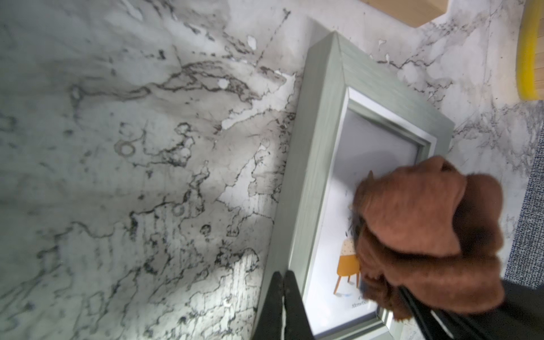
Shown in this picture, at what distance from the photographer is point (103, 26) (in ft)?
0.202

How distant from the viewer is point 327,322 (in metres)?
0.130

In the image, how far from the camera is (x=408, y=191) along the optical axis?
0.086 m

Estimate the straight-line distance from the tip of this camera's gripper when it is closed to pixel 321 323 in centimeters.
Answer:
6.3

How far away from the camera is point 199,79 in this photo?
0.076 meters

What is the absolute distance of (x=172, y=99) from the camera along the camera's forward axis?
0.073 metres

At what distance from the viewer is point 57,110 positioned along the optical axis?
0.195 ft

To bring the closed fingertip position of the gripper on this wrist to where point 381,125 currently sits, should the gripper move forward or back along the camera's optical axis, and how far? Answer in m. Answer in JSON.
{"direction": "forward", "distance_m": 0.021}

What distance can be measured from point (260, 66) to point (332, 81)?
0.033m

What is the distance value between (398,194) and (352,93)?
5.0 centimetres

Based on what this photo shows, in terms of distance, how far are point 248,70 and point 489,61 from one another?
9.91 inches

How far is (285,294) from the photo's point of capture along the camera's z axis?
0.076 meters

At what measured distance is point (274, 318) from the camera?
65 millimetres

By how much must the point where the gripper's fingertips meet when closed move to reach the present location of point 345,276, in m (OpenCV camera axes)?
(0.046, 0.015, 0.031)

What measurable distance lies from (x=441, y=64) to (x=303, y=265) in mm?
176

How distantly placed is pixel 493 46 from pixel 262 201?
27.0 cm

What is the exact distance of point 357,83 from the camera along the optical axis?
0.307 ft

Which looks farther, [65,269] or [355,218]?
[355,218]

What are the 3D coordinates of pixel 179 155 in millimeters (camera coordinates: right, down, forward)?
(-39, -6, 78)

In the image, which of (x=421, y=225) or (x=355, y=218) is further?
(x=355, y=218)

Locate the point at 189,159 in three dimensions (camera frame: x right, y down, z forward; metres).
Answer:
(-0.036, -0.005, 0.079)

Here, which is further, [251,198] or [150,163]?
[251,198]

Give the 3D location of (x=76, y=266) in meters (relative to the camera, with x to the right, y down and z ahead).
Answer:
(-0.072, 0.032, 0.068)

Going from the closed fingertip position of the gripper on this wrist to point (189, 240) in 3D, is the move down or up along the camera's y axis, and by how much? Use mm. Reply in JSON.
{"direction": "up", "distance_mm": 22}

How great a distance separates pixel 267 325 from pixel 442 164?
113 mm
